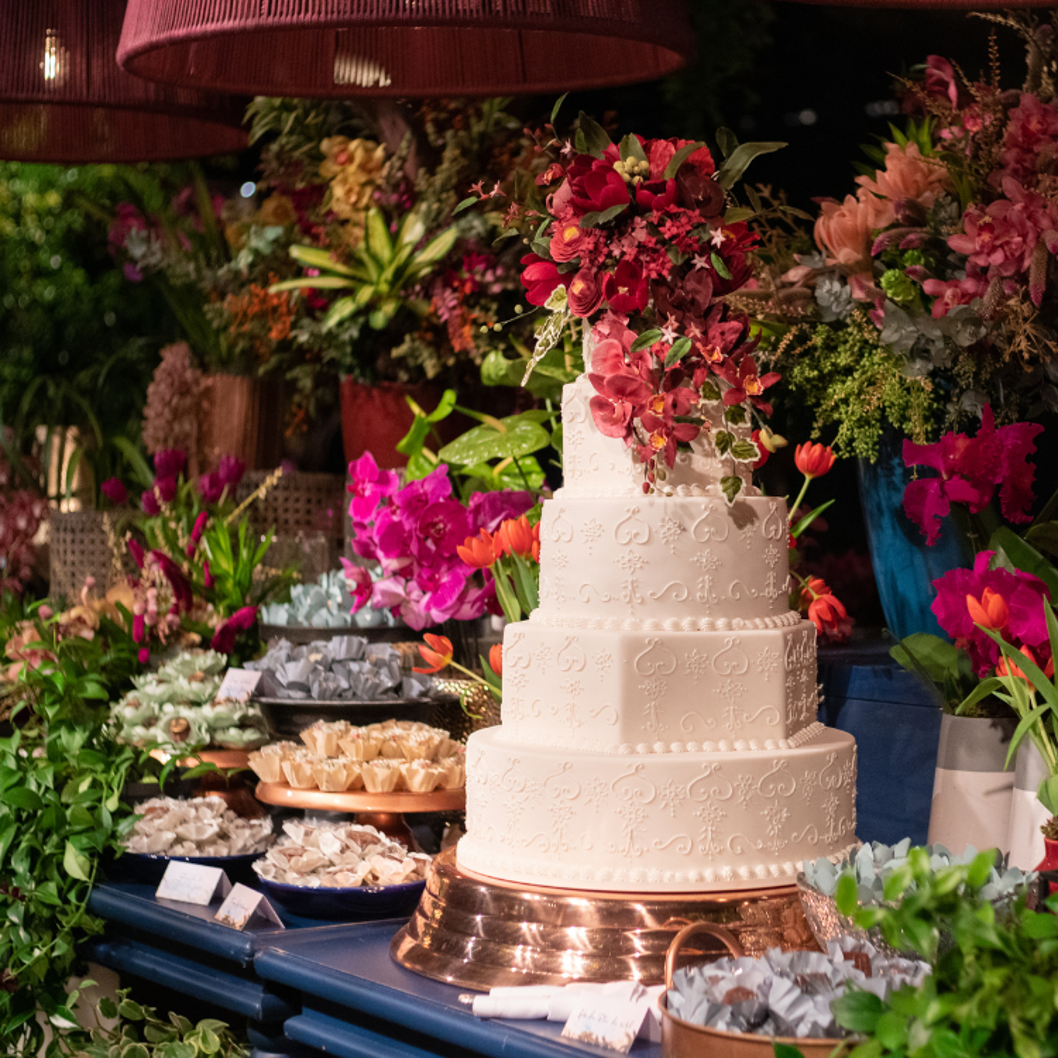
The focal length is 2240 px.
(1) I'm wondering whether the flower arrangement near (x=646, y=285) is less wide than 0.5 m. Return a boolean.
Solution: True
(2) Regardless of distance from the camera, is the copper cake stand near (x=579, y=930) or the white fondant cake near (x=658, y=691) bigger? Reply in plain English.
Solution: The white fondant cake comes out bigger.
(3) How far would I have to move to get from the white vase near (x=972, y=785) to the blue vase near (x=903, y=545) in a straight line, in metres? Reply in plain English.
Solution: Approximately 0.33 m.
(4) How long is the flower arrangement near (x=646, y=285) physically, in metres? Reply in plain English.
Solution: I'd say 0.36 m.
